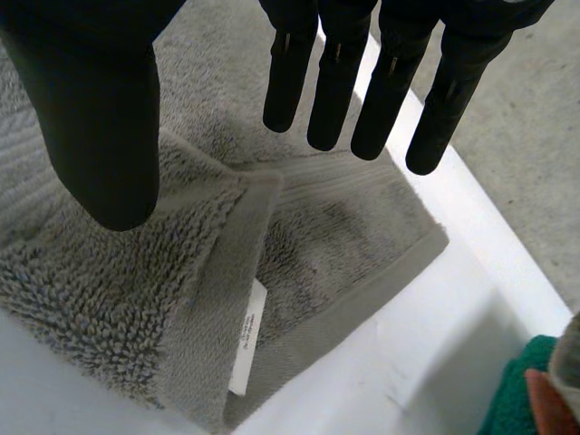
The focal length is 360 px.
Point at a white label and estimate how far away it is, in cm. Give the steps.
Location: (246, 349)
Edge pixels: (235, 395), (261, 283)
Size in pixels = sqrt((261 - 235)^2 + (395 - 283)^2) = 115 px
True size: about 4.5 cm
Distance = focal length * true size / size in pixels = 360 * 4.5 / 115 = 14.1 cm
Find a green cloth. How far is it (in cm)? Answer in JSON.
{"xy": [517, 399], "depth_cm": 21.7}
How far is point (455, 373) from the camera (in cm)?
22.7
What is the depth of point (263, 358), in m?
0.146
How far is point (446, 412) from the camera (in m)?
0.205
